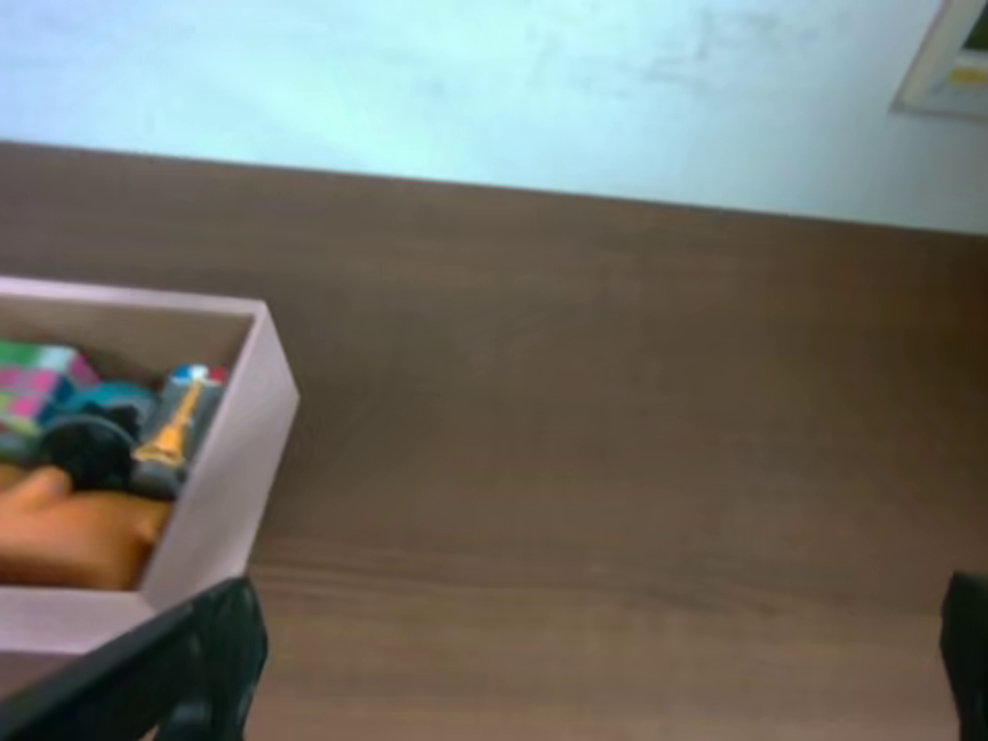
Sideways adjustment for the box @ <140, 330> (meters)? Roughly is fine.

Left: 0.29 m.

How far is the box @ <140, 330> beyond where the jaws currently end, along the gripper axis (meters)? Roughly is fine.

0.33 m.

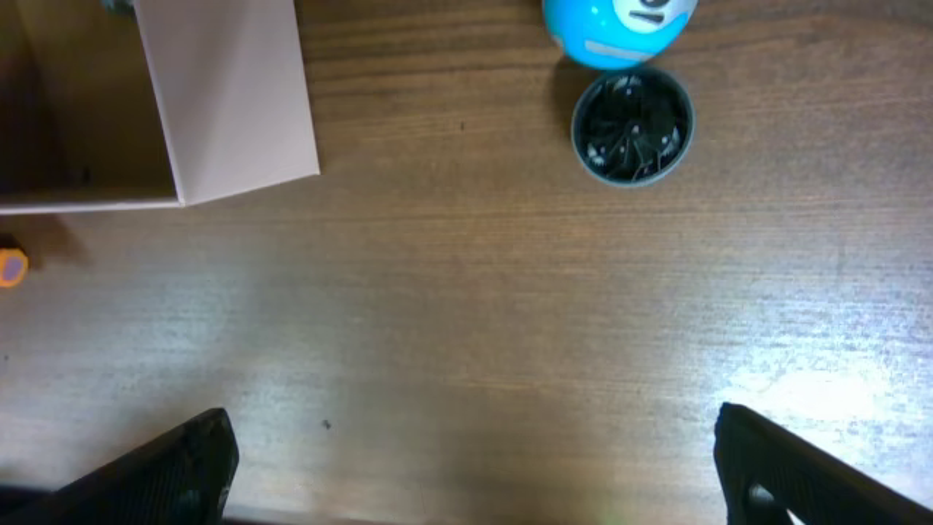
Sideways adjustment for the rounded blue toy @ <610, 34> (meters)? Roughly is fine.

Right: 0.05 m.

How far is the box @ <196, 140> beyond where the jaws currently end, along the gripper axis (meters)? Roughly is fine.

0.12 m.

